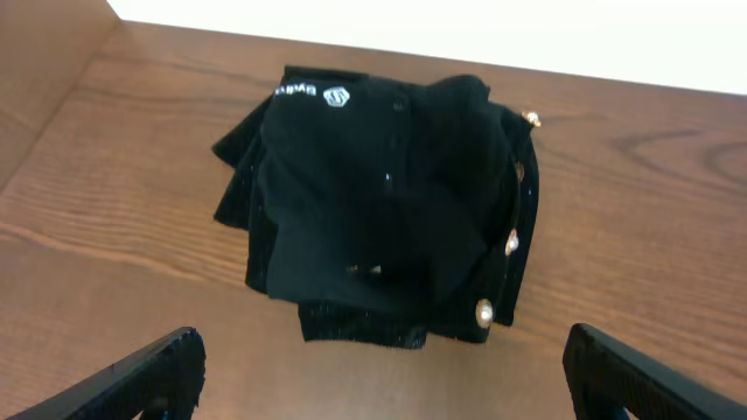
After going 30 inches forward, am I still short of the white logo @ <335, 93>? no
Are my finger tips less than 5 inches off from the garment @ <379, 197>? no
Left or right: which way must the jaws travel to line up with the white logo @ <335, 93>? To reach the white logo @ <335, 93>, the hand has to go left.
